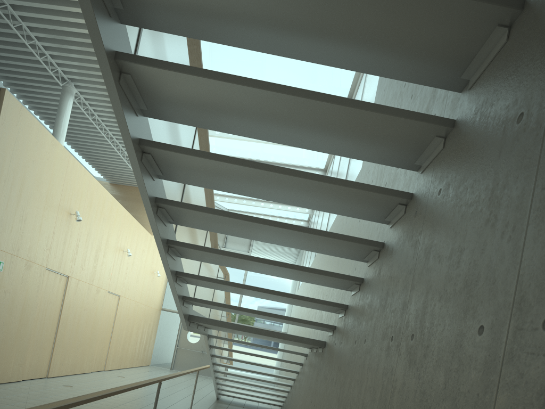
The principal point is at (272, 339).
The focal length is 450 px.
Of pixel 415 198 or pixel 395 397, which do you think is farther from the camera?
pixel 415 198

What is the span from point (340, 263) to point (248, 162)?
8.91ft

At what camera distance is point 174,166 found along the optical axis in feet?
8.74

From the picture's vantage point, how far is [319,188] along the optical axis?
2.56m

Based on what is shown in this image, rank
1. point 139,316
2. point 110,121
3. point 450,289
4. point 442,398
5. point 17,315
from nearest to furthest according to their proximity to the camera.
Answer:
1. point 442,398
2. point 450,289
3. point 17,315
4. point 110,121
5. point 139,316

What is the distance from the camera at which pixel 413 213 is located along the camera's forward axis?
7.79 feet

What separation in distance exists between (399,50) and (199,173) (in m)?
1.31

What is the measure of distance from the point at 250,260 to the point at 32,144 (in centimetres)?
542

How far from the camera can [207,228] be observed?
10.9 ft

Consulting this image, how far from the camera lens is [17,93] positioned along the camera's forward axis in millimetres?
8576

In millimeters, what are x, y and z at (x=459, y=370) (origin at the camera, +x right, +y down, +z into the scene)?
(596, 99, 1445)

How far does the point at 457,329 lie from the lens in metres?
1.52

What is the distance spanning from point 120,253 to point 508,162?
36.3 feet

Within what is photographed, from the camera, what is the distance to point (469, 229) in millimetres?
1585

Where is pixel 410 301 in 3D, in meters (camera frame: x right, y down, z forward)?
(0.65, -0.18, 2.12)

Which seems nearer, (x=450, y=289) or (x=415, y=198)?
(x=450, y=289)

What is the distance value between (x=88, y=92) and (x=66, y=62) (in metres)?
1.05

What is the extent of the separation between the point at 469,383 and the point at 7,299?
7.37m

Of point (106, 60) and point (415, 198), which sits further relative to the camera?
point (415, 198)

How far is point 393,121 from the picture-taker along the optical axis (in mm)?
2024

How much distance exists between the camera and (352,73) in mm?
7470

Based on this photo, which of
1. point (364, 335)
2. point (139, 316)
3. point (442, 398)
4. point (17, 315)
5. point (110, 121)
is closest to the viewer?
point (442, 398)

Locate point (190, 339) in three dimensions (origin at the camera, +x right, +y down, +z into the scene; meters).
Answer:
(-3.04, -0.02, 16.73)
